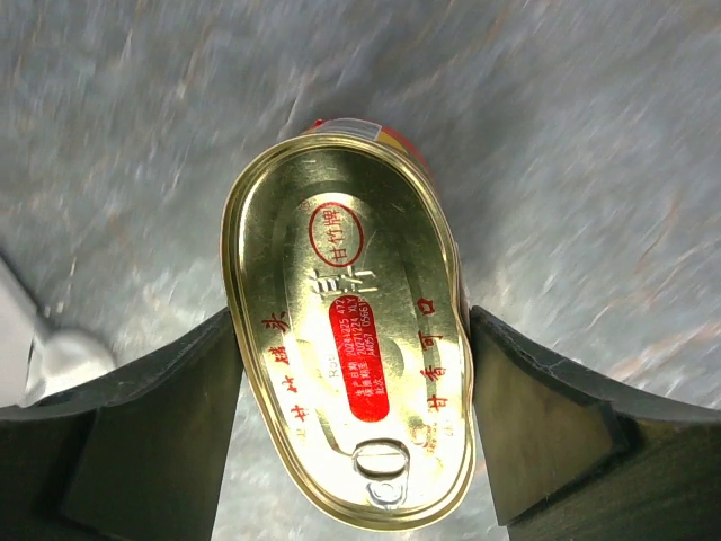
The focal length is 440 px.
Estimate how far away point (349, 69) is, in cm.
14.2
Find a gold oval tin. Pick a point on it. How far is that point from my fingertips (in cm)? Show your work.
Where the fingertips would meet: pixel (354, 321), depth ≈ 14.9 cm
Gold oval tin: pixel (350, 339), depth ≈ 13.6 cm
Forward = object depth - fingertip depth = 13.6 - 14.9 = -1.3 cm
Right of the fingertips ≈ -0.1 cm
Down from the fingertips ≈ 0.4 cm
Distance = √(forward² + right² + down²) = √((-1.3)² + (-0.1)² + 0.4²) = 1.4 cm
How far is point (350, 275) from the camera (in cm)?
12.9
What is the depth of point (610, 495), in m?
0.065
